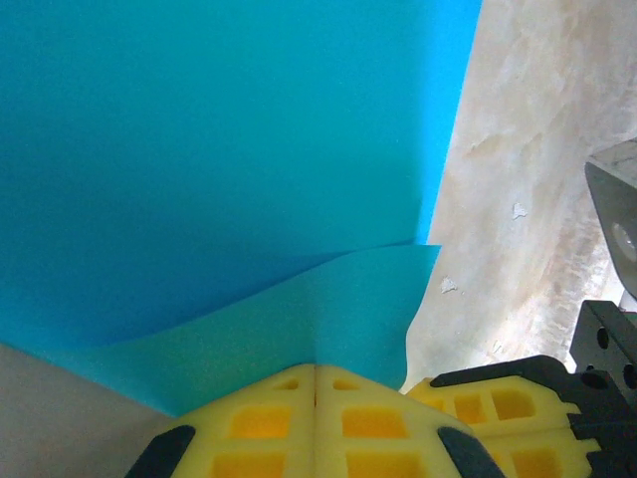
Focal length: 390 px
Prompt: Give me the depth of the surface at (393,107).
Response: approx. 8.5 cm

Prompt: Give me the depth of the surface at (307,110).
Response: approx. 7.0 cm

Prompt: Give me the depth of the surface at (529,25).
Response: approx. 11.9 cm

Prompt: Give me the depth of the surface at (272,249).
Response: approx. 7.4 cm

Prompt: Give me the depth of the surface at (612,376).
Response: approx. 11.3 cm

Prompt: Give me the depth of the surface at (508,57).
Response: approx. 11.6 cm

